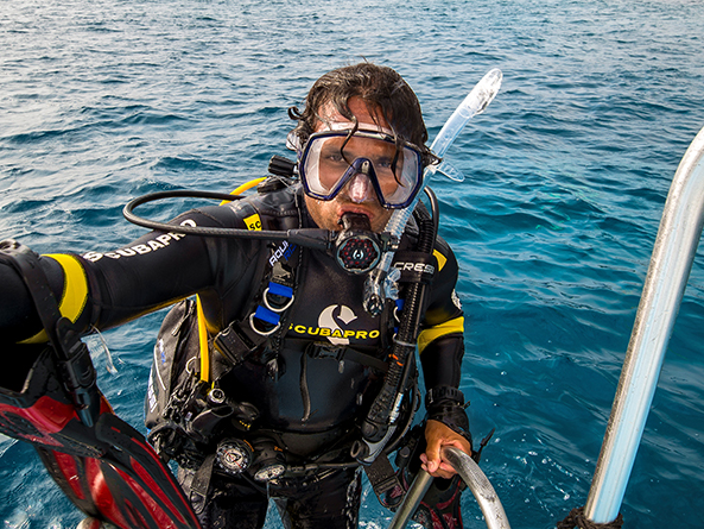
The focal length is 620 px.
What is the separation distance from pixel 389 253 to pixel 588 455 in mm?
2428

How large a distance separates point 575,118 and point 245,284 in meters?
10.1

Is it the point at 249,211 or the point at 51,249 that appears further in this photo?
the point at 51,249

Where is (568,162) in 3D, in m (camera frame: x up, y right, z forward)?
(1.35, 2.83, 8.69)

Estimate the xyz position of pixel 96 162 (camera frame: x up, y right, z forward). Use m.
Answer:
(1.31, -3.26, 7.69)

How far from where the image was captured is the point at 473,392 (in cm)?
433

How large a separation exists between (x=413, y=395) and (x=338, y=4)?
30560mm

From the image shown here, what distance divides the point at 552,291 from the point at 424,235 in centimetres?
361

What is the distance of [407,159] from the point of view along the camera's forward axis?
215cm

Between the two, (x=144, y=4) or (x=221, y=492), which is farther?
(x=144, y=4)

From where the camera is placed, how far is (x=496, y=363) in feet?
15.3

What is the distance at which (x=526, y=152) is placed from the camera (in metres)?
9.00

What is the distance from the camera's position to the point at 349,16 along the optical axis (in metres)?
24.7

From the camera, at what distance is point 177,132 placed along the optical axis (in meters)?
9.10

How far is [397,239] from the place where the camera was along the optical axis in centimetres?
214

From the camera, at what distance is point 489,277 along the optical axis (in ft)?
18.7

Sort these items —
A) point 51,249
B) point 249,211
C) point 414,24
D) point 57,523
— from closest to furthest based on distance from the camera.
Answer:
point 249,211
point 57,523
point 51,249
point 414,24

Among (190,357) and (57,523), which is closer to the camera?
(190,357)

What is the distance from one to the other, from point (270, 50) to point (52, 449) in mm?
16305

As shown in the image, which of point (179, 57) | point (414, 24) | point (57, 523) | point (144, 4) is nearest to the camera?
point (57, 523)

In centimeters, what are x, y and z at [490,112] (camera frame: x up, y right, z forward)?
(256, 231, 1091)

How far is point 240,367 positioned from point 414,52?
50.9 ft

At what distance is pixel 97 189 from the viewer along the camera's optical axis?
6.84 m
